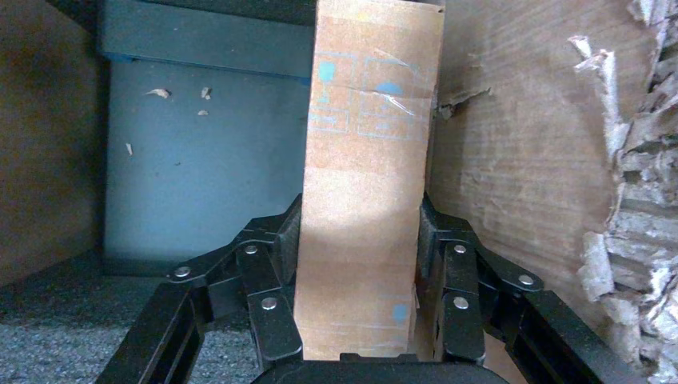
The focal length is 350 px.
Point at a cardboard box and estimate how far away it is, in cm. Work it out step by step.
Position in the image: (377, 35)
Edge pixels: (304, 175), (423, 185)
Size in pixels = √((423 − 304)² + (185 − 175)²) = 119 px
Physical size ≈ 4.9 cm
Distance from the camera = focal length × physical size ÷ size in pixels = 350 × 4.9 ÷ 119 = 14.4 cm
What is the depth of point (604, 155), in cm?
10.0
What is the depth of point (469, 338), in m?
0.08
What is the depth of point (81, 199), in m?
0.27
